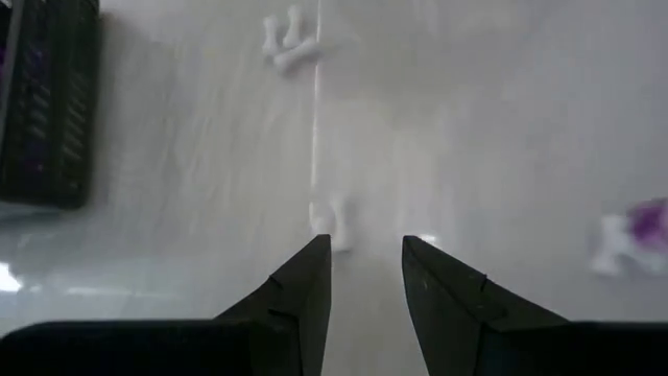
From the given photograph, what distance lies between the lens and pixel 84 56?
0.551ft

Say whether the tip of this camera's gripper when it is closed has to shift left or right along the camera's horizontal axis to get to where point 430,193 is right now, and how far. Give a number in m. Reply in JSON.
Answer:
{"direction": "right", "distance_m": 0.030}

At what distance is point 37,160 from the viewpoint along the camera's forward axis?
0.424 ft

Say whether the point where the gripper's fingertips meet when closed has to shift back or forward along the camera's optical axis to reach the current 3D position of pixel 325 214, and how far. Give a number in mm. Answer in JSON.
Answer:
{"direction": "forward", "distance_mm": 39}

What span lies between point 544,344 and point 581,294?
11.1 centimetres

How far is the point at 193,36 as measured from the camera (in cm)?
18.4

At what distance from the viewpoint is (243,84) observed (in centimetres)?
17.2

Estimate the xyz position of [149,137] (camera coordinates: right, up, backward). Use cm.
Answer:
(-9.4, 2.7, -16.8)

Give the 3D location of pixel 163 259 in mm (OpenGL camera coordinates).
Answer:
(-77, -30, -149)

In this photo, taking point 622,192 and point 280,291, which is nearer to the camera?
point 280,291

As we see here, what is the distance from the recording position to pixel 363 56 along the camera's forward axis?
170 mm

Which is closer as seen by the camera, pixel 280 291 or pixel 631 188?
pixel 280 291

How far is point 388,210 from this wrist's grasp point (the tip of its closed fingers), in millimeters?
40

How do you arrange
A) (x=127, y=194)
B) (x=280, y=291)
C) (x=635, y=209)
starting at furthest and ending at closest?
(x=127, y=194), (x=635, y=209), (x=280, y=291)

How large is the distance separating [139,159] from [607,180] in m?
0.213

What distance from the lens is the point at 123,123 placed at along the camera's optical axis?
6.76 inches

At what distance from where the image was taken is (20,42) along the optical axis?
127 millimetres

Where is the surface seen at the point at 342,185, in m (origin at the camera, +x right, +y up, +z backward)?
(0.003, 0.003, -0.152)

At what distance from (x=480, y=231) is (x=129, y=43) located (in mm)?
207

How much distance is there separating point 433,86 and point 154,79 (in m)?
0.144

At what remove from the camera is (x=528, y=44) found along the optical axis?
16.4 centimetres

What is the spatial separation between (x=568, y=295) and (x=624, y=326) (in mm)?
115

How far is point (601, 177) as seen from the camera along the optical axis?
5.59 inches

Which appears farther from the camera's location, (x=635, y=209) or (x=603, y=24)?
(x=603, y=24)

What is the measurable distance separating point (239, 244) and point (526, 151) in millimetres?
133

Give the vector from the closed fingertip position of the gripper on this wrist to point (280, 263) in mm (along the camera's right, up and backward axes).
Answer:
(-34, -12, -35)

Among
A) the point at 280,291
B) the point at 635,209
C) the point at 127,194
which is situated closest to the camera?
the point at 280,291
